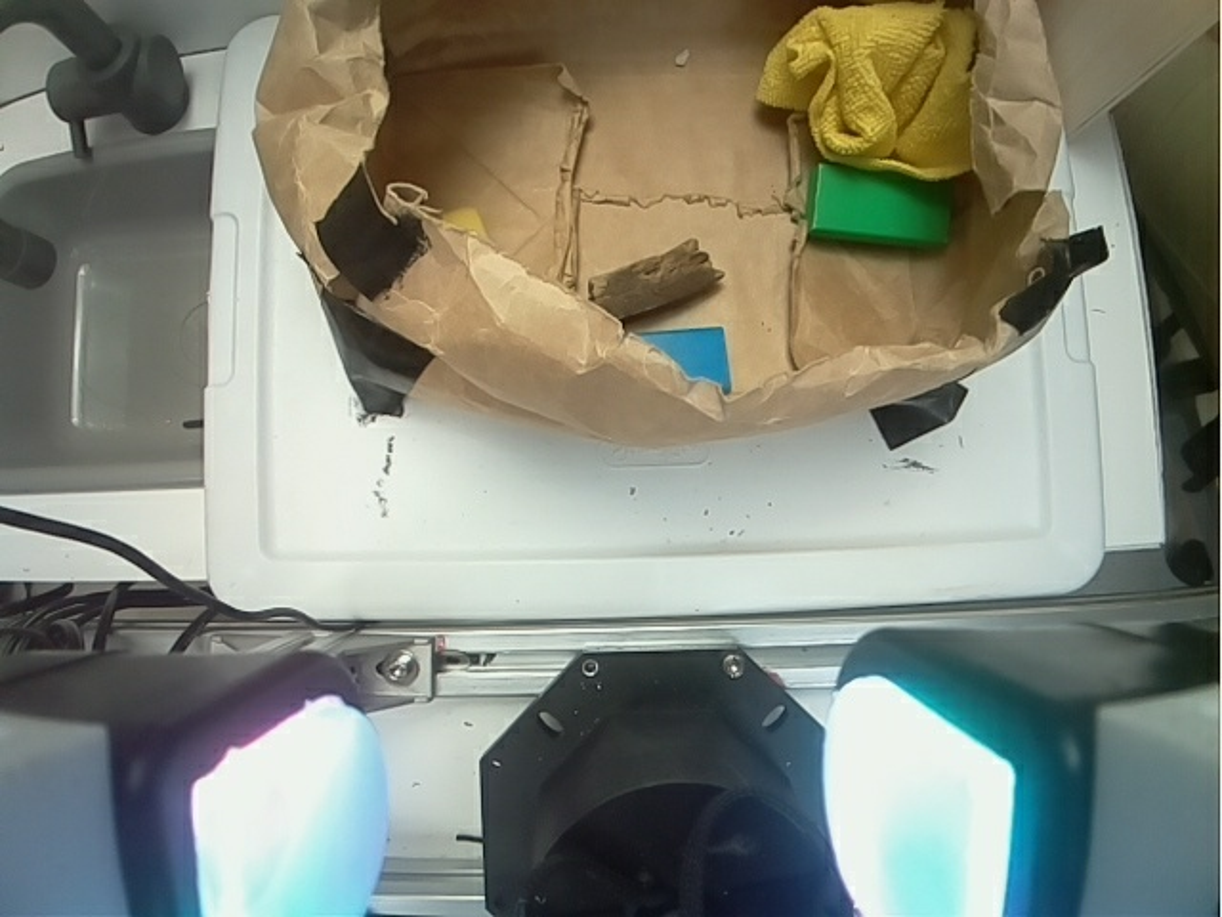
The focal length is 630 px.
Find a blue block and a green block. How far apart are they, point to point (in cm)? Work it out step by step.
Blue block: pixel (697, 348), depth ≈ 27.6 cm
Green block: pixel (881, 209), depth ≈ 26.8 cm
Offset in the image plane ≈ 10.1 cm
Depth offset = 27.6 - 26.8 = 0.8 cm
Total distance = √(offset in the image plane² + depth offset²) = √(10.1² + 0.8²) = 10.1 cm
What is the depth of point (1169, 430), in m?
0.281
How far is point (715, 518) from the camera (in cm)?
28.1
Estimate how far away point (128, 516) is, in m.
0.301
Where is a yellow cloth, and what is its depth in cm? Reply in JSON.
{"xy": [881, 75], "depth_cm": 23.0}
